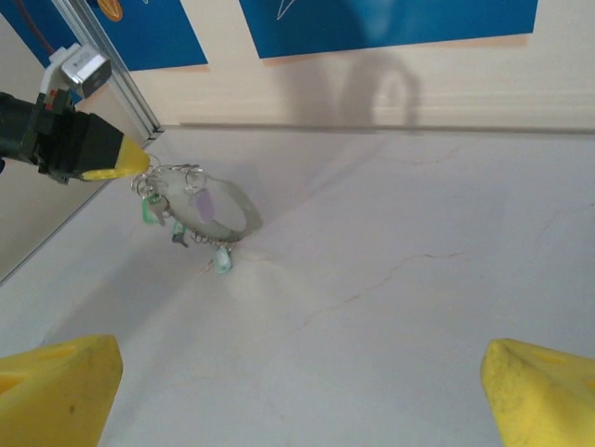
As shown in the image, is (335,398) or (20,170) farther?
(20,170)

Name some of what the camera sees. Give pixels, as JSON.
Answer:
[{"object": "pale purple tag", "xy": [203, 206]}]

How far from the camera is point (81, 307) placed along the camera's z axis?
20.72 inches

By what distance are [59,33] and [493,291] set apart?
89.4cm

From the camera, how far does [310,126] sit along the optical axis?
71.1 cm

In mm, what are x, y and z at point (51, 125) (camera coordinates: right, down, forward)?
(-210, -84, 311)

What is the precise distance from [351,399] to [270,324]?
4.90 inches

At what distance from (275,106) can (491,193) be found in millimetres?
428

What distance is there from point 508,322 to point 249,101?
23.43 inches

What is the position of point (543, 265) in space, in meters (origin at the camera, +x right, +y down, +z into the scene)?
(0.256, 0.044, 0.374)

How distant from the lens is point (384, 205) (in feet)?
1.63

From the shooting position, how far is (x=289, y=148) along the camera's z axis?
660mm

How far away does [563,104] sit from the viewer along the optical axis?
487mm

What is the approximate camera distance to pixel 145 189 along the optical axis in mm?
423

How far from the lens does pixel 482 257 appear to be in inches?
15.76

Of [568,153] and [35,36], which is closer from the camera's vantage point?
[568,153]

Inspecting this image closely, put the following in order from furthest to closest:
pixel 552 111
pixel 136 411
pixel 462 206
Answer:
pixel 552 111 > pixel 462 206 > pixel 136 411

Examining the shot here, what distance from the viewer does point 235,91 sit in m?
0.73
